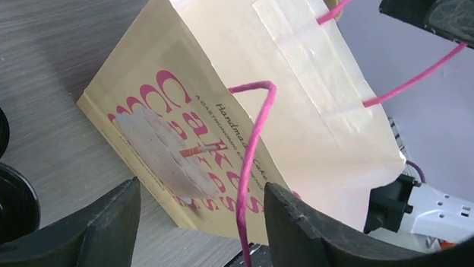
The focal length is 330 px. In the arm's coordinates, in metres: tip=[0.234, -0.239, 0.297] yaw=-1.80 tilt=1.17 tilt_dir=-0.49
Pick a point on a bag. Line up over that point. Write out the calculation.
Bag: at (225, 35)
Going straight down, the gripper lands at: (78, 209)
Gap right in the picture ≈ 0.061 m
Gap up in the picture ≈ 0.130 m
Picture right, in the arm's axes = (cos(yaw), sin(yaw)) = (cos(-1.80), sin(-1.80)) = (-0.227, -0.974)
Picture up, in the arm's axes = (-sin(yaw), cos(yaw)) = (0.974, -0.227)
Move = gap right × picture right + gap up × picture up = 0.061 × (-0.227, -0.974) + 0.130 × (0.974, -0.227) = (0.113, -0.089) m
Goal = tip + move = (0.234, -0.239) + (0.113, -0.089) = (0.347, -0.328) m
Distance to move = √(0.113² + (-0.089)²) = 0.144 m
Lined up already (within 0.02 m)? 0.144 ≥ 0.02, so no
